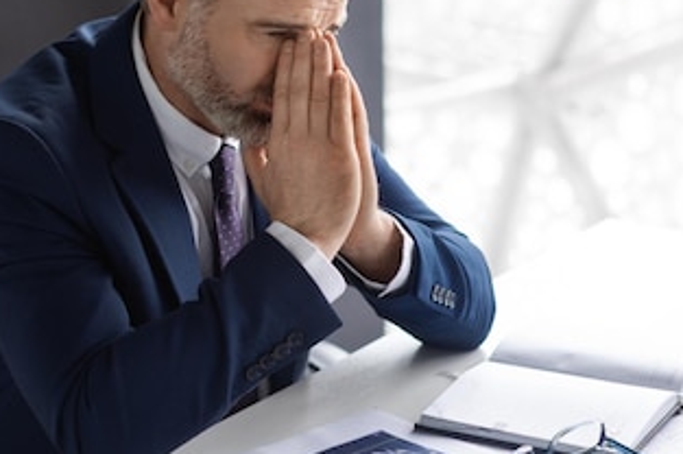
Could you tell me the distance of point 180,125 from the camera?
191 cm

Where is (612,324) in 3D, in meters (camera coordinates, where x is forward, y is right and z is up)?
(2.07, 0.32, -0.12)

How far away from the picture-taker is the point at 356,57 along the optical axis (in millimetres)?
3392

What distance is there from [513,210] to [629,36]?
21.6 inches

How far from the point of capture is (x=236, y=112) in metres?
1.85

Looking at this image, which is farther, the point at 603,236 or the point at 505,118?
the point at 505,118

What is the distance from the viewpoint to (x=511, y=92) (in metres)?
4.03

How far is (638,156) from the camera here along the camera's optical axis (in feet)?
12.4

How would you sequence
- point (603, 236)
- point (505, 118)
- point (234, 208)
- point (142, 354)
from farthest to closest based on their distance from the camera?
1. point (505, 118)
2. point (603, 236)
3. point (234, 208)
4. point (142, 354)

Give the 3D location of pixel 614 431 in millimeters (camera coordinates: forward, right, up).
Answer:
(1756, 277, -207)

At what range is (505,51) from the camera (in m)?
4.03

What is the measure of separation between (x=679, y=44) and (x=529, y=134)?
490 mm

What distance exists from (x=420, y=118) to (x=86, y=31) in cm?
227

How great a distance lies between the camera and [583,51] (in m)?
3.87

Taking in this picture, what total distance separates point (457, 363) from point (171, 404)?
44 centimetres

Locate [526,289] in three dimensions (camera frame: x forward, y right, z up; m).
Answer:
(2.22, 0.24, -0.08)

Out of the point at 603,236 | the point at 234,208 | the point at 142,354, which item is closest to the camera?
the point at 142,354

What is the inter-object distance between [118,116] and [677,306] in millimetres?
740

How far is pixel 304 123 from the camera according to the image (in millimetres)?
1818

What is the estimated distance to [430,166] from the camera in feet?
13.9

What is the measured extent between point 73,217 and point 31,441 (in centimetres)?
25

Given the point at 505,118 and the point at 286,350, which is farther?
the point at 505,118

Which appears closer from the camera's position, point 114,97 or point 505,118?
point 114,97
